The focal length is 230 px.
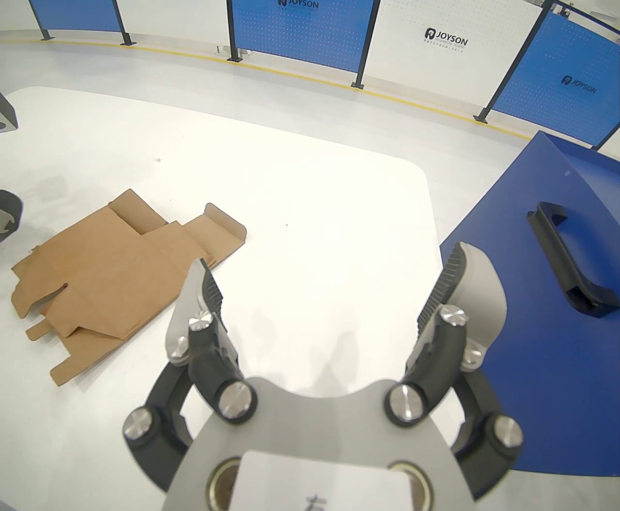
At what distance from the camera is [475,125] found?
2.615 meters

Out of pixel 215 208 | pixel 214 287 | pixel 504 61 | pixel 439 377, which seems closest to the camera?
pixel 439 377

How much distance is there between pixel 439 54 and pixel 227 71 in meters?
2.288

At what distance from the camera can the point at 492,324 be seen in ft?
0.257

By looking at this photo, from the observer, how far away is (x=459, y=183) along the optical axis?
1.834 metres

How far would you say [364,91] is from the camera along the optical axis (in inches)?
106.64

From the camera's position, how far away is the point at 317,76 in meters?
2.755

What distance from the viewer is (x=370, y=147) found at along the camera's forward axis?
1.966m

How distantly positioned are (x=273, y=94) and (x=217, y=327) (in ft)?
9.047

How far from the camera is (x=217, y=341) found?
0.080 m

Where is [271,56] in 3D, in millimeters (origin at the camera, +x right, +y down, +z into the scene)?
(-619, -2237, 2693)

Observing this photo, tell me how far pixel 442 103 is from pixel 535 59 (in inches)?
35.19

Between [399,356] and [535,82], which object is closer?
[399,356]

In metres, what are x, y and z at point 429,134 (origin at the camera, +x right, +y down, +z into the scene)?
(1.056, -1.052, 2.268)

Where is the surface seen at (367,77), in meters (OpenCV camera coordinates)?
(0.525, -1.920, 2.660)

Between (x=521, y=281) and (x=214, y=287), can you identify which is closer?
(x=214, y=287)

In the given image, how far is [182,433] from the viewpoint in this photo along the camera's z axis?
0.065 meters

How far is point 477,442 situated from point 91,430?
27.6 cm

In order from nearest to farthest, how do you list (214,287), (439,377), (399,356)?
(439,377) → (214,287) → (399,356)

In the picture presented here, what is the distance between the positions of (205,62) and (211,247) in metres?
3.413

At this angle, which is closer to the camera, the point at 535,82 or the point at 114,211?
the point at 114,211

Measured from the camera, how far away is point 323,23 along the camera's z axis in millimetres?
2330

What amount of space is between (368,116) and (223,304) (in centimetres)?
251.4
